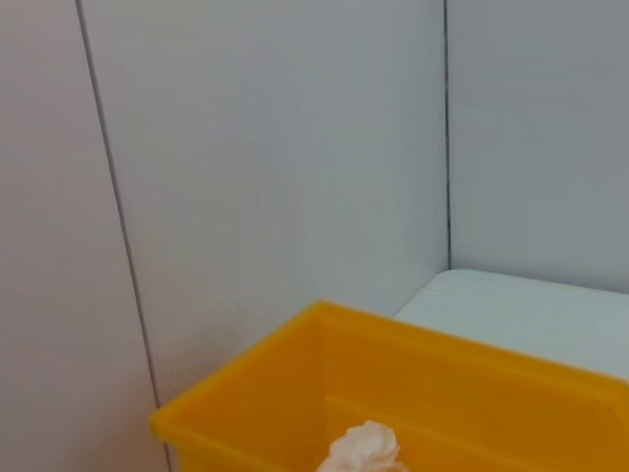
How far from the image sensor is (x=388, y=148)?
665 millimetres

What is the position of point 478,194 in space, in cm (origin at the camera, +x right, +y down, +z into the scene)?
(14.6, -3.7, 76.5)

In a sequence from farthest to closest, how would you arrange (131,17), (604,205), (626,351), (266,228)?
(604,205) > (626,351) > (266,228) > (131,17)

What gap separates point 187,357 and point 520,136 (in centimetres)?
37.5

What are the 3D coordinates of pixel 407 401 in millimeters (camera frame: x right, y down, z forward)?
(51, 91, 466)

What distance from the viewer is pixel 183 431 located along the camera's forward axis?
0.388 meters

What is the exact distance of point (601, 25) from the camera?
0.663 m

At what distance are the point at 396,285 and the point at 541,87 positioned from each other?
19.9 cm

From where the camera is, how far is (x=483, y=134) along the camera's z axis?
74.2cm

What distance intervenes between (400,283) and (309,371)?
9.94 inches

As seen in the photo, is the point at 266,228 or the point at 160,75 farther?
the point at 266,228

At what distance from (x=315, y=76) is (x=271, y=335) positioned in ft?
0.611

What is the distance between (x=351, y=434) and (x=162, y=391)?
10.8 centimetres

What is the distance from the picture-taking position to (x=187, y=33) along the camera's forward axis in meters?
0.450

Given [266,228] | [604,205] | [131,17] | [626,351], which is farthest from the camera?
[604,205]

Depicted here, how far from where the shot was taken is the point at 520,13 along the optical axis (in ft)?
2.263

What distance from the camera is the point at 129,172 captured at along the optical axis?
0.429 meters

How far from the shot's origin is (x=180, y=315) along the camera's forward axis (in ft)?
1.566

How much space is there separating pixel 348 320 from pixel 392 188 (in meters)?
0.227

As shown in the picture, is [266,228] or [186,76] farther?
[266,228]

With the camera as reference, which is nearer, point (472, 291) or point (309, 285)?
point (309, 285)

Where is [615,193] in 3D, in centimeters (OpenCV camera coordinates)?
(24.6, -3.5, 70.4)

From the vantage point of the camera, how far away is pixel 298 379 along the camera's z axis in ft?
1.559
